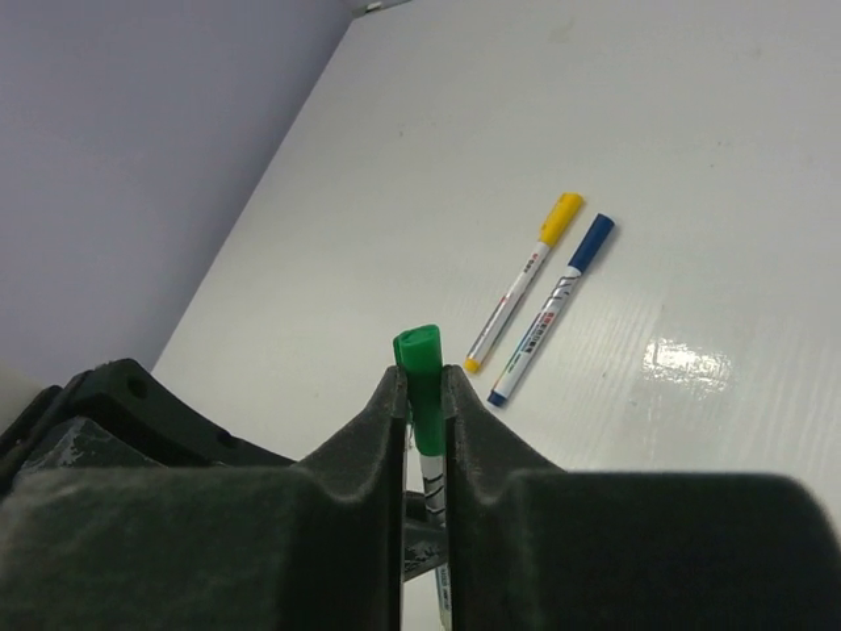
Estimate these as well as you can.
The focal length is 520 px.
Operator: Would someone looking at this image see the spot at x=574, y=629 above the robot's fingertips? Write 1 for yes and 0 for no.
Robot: 0
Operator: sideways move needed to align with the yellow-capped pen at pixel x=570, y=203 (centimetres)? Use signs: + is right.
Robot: 9.7
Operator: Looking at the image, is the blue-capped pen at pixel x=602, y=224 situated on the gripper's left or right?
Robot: right
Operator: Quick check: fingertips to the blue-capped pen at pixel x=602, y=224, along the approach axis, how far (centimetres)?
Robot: 17.1
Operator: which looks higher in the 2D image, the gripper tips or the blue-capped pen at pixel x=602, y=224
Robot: the blue-capped pen at pixel x=602, y=224
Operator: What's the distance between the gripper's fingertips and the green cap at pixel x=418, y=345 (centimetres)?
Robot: 1.5
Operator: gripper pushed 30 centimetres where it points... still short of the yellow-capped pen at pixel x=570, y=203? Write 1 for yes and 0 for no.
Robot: 0
